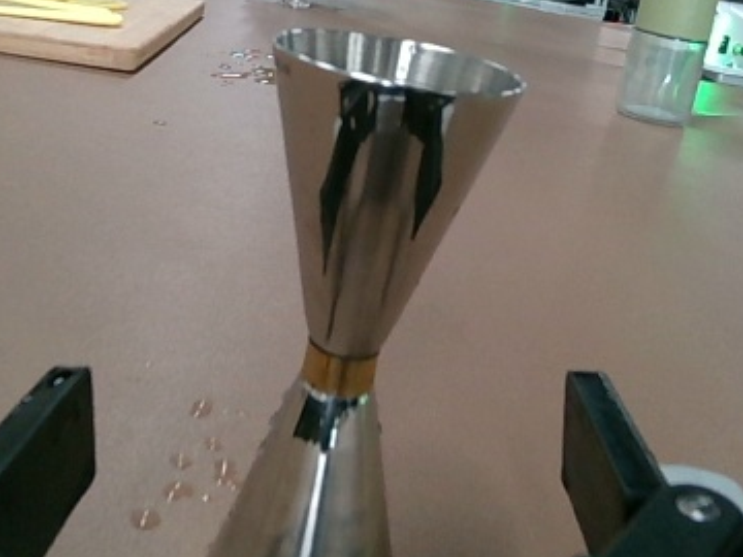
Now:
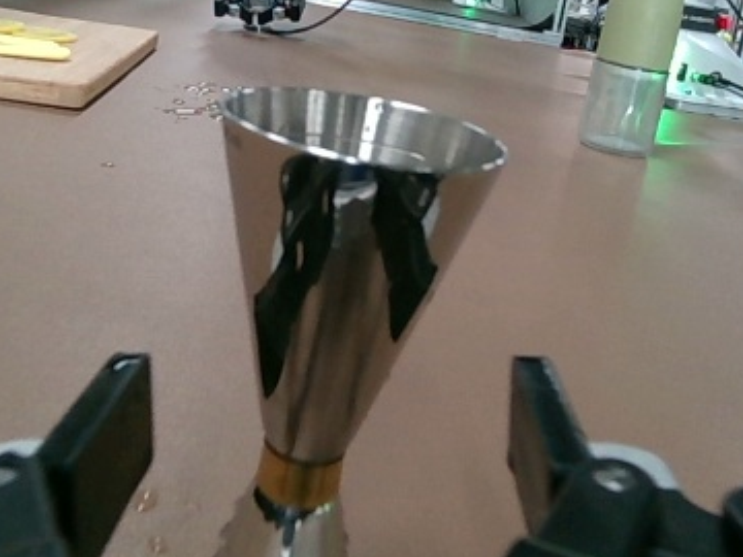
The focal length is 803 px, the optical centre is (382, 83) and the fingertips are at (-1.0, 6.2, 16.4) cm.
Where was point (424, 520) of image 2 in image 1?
[455, 437]
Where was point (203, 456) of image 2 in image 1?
[251, 375]
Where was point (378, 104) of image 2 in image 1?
[411, 46]
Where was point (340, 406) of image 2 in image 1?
[375, 303]
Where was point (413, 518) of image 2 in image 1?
[446, 434]
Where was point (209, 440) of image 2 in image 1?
[257, 362]
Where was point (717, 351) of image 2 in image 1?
[742, 308]
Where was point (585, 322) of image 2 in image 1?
[614, 278]
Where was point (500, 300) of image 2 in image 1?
[533, 254]
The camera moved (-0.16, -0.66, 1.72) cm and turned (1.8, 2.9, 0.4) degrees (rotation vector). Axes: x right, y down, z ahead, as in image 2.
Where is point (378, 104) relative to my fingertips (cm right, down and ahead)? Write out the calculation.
Same point in image 1: (411, 46)
Lens distortion: small
With the camera's turn undone = (411, 46) rotated by (-1.8, -2.9, -0.4) degrees = (370, 71)
Parallax in y = 71 - 104 = -33 px
Pixels from centre = 71 - 83 = -12 px
Depth = (focal length · move down - pixels from centre · move ahead) / parallax = (803 · (-0.66) - (-12) · 1.72) / (-33) = (-529.98 - (-20.64)) / (-33) = -509.34 / (-33) = 15.4 cm
Right of the camera = (x - centre x) · depth / focal length = (378 - 382) · 15.4 / 803 = -0.1 cm
Down from the camera = (y - centre y) · depth / focal length = (104 - 83) · 15.4 / 803 = 0.4 cm
From the fingertips = (right, down, depth) - fingertips = (-0.1, 0.4, 15.4) - (-1.0, 6.2, 16.4) = (0.9, -5.8, -1.0) cm
Between the fingers? no
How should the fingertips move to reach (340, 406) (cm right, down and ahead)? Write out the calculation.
Same point in image 1: (375, 303)
Lens distortion: small
With the camera's turn undone = (375, 303) rotated by (-1.8, -2.9, -0.4) degrees = (336, 331)
Parallax in y = 331 - 406 = -75 px
Pixels from centre = 331 - 83 = 248 px
Depth = (focal length · move down - pixels from centre · move ahead) / parallax = (803 · (-0.66) - 248 · 1.72) / (-75) = (-529.98 - 426.56) / (-75) = -956.54 / (-75) = 12.8 cm
Right of the camera = (x - centre x) · depth / focal length = (340 - 382) · 12.8 / 803 = -0.7 cm
Down from the camera = (y - centre y) · depth / focal length = (406 - 83) · 12.8 / 803 = 5.1 cm
From the fingertips = (right, down, depth) - fingertips = (-0.7, 5.1, 12.8) - (-1.0, 6.2, 16.4) = (0.3, -1.1, -3.6) cm
Between the fingers? maybe
